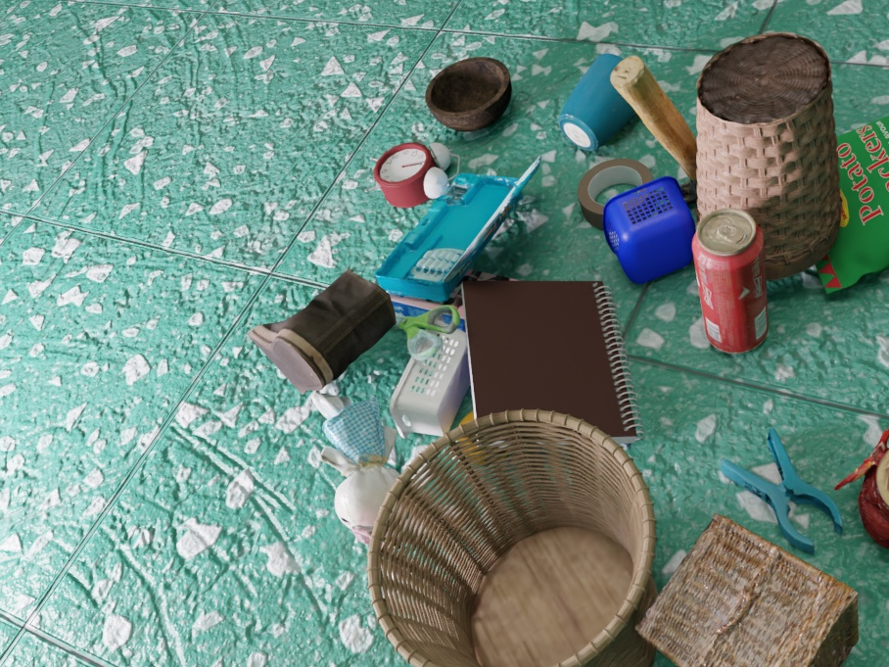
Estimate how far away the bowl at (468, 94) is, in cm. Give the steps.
Opposite edges: (425, 94), (511, 94)
Real size ≈ 11.9 cm
Apparent size = 511 − 425 = 86 px
Focal length ≈ 900 px
Distance from the camera = focal length × real size / apparent size = 900 × 11.9 / 86 = 124.5 cm
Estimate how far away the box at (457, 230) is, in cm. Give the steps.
Opposite edges: (537, 157), (424, 299)
Real size ≈ 21.6 cm
Apparent size = √((537 − 424)² + (299 − 157)²) = 181 px
Distance from the camera = focal length × real size / apparent size = 900 × 21.6 / 181 = 107.4 cm
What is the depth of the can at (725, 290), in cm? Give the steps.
Opposite edges: (725, 209), (735, 353)
Real size ≈ 14.4 cm
Apparent size = √((735 − 725)² + (353 − 209)²) = 144 px
Distance from the camera = focal length × real size / apparent size = 900 × 14.4 / 144 = 90.0 cm
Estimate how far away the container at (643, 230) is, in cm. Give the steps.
Opposite edges: (633, 187), (667, 274)
Real size ≈ 10.4 cm
Apparent size = √((667 − 633)² + (274 − 187)²) = 93 px
Distance from the camera = focal length × real size / apparent size = 900 × 10.4 / 93 = 100.6 cm
